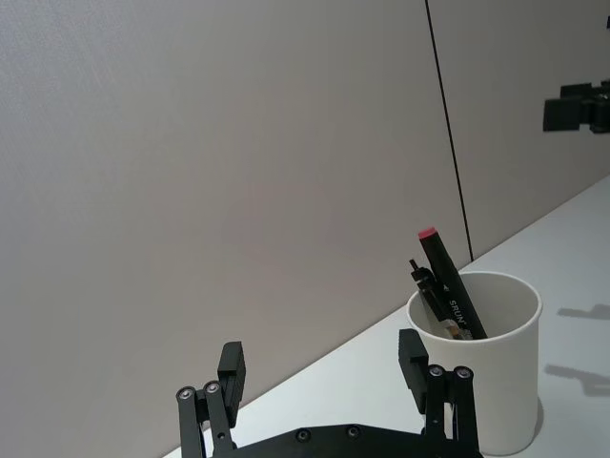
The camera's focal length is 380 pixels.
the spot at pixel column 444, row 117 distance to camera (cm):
47.5
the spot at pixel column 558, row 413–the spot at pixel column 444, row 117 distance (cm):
33.7
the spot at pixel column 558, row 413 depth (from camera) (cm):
29.4
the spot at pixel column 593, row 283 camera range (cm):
42.4
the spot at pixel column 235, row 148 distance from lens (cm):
35.8
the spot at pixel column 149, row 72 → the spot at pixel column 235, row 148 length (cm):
9.6
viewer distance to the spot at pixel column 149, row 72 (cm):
31.4
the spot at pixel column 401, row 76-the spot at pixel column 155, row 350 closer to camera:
spot at pixel column 155, row 350
